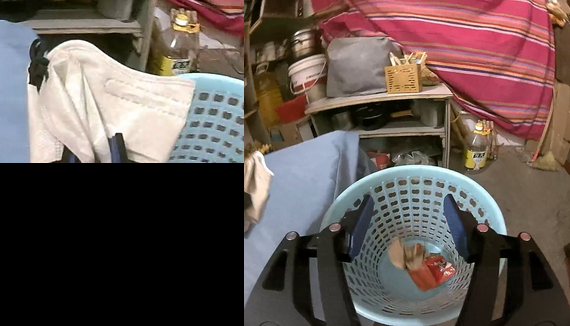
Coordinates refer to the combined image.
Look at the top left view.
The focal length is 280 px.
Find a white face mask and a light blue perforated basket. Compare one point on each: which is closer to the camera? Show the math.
White face mask: pixel (115, 97), depth ~ 14.4 cm
Light blue perforated basket: pixel (241, 133), depth ~ 37.3 cm
Depths: 14.4 < 37.3
Answer: white face mask
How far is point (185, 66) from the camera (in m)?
1.119
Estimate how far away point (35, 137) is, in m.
0.124
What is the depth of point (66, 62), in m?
0.144
